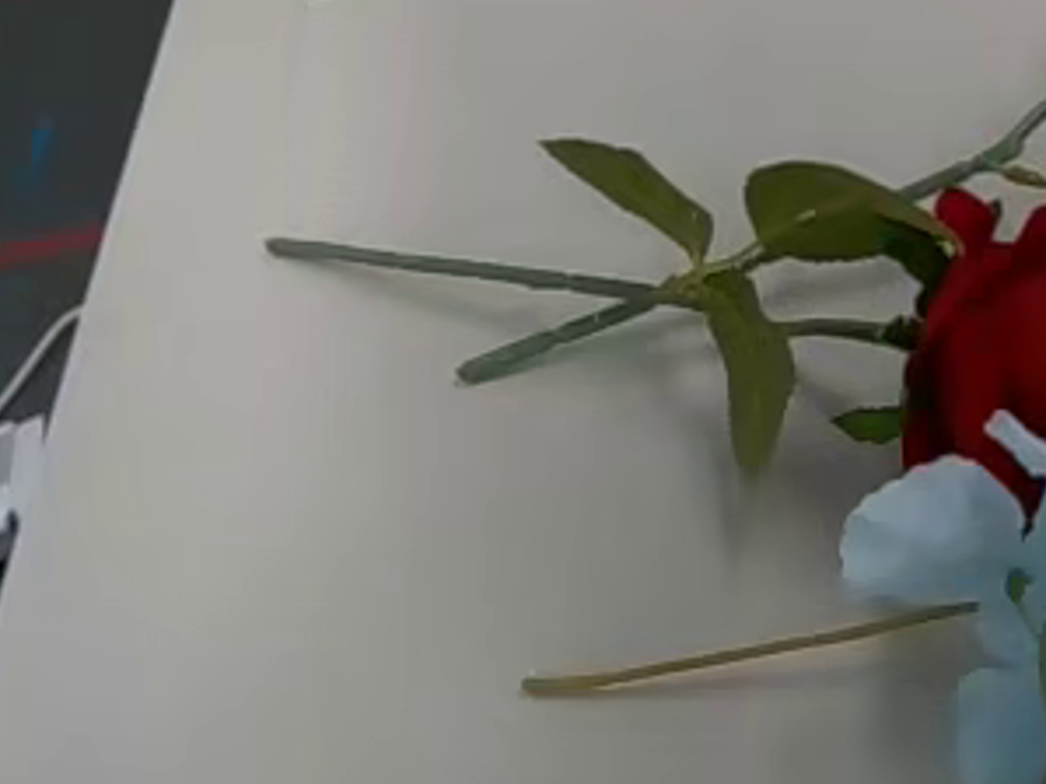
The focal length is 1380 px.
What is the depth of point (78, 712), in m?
0.380
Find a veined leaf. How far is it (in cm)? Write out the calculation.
Pixel: (631, 183)
Edges: (572, 140), (710, 236)
Size in the image = √((710 − 572)² + (236 − 140)²) = 168 px
True size ≈ 4.7 cm
Distance = focal length × true size / size in the image = 1380 × 4.7 / 168 = 38.6 cm
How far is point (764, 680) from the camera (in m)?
0.327
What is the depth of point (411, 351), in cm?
42.8
